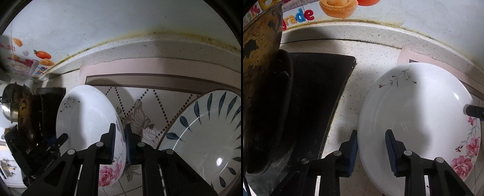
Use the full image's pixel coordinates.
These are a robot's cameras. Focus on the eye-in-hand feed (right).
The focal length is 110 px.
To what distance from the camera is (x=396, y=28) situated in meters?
0.207

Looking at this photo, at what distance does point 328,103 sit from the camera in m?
0.172

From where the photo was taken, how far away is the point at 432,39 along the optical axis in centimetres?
19.5

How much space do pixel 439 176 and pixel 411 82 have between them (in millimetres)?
130

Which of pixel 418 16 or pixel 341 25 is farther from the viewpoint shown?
pixel 341 25

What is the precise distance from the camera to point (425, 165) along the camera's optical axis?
0.056 m

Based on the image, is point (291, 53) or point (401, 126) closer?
point (401, 126)

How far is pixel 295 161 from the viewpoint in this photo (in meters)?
0.128

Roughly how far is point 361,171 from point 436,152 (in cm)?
11.3

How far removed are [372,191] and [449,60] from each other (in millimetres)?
338

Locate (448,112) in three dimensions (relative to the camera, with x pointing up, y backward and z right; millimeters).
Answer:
(-23, -138, 141)

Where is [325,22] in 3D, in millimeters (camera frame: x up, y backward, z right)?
(209, -232, -109)

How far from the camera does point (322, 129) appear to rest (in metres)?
0.155

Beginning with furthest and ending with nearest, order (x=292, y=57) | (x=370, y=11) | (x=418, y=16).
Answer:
(x=292, y=57) → (x=370, y=11) → (x=418, y=16)

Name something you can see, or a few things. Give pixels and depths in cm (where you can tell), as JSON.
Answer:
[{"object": "white deep plate", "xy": [414, 117], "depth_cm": 14.0}, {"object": "worn wok", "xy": [253, 90]}]

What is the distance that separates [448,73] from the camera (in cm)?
13.5

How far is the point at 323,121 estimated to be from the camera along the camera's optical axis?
16.0 cm
